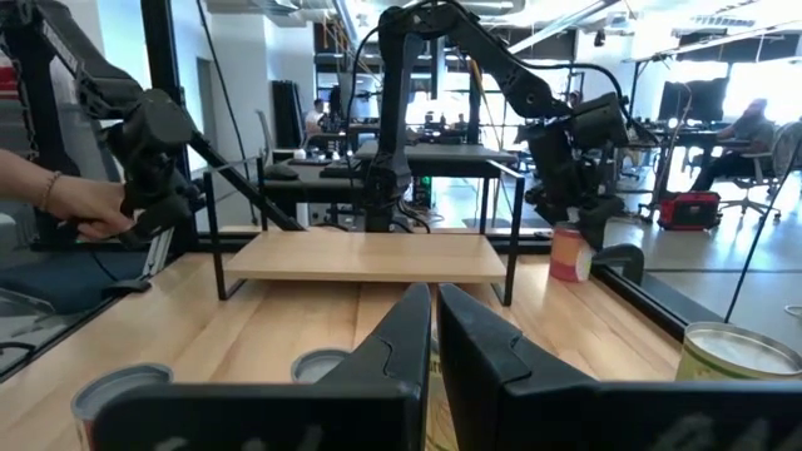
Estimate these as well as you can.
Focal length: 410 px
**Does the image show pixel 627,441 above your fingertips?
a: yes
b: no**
b

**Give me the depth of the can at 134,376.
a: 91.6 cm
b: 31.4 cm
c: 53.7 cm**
b

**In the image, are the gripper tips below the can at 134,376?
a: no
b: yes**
a

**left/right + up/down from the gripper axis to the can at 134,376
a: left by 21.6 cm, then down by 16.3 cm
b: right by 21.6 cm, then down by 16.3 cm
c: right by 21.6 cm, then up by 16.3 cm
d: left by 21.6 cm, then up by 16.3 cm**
a

